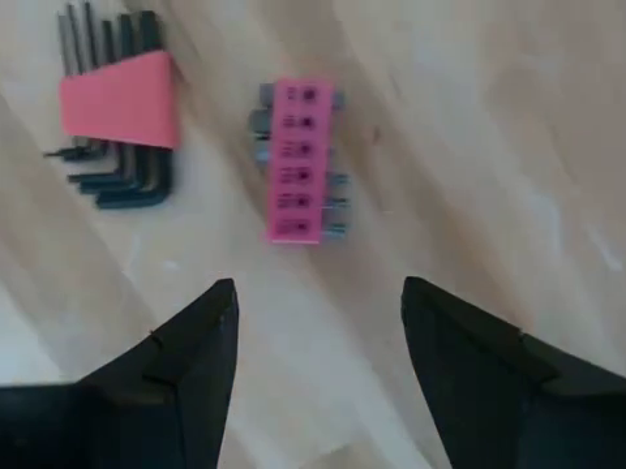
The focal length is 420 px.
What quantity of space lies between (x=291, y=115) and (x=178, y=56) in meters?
0.04

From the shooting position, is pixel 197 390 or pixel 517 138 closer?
pixel 197 390

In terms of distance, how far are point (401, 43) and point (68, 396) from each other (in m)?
0.12

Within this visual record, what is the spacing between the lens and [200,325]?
7.7cm

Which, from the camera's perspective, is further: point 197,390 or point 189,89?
point 189,89

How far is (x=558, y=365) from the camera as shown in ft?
0.23

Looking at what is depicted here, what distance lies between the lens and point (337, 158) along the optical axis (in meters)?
0.13

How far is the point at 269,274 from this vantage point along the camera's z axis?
13.9 cm

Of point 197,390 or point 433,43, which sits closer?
point 197,390

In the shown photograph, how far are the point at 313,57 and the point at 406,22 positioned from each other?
0.094 ft

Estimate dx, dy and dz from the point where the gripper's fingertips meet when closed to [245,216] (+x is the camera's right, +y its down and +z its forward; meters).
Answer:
(-0.026, -0.025, 0.027)

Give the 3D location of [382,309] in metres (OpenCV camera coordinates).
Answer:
(0.022, 0.024, 0.139)

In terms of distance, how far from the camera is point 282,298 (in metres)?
0.14

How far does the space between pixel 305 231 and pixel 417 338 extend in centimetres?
4.7

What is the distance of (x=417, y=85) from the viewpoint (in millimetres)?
129

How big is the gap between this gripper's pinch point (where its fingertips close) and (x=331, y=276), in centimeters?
2.9

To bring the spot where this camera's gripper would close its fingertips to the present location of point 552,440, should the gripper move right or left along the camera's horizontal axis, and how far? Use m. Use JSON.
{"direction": "right", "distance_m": 0.029}

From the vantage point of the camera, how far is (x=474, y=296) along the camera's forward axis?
13.8 cm

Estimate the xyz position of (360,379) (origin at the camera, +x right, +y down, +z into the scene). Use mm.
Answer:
(16, 49, 143)

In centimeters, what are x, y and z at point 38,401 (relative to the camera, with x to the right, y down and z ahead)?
(-2.3, 1.4, 3.4)

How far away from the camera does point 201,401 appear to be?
71 millimetres

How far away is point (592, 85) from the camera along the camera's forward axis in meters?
0.13

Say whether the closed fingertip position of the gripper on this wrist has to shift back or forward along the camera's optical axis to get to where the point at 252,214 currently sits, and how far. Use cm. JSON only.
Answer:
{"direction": "forward", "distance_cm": 2.7}

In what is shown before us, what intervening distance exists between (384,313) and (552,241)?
5.6 centimetres

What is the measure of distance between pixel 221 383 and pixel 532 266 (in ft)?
0.34
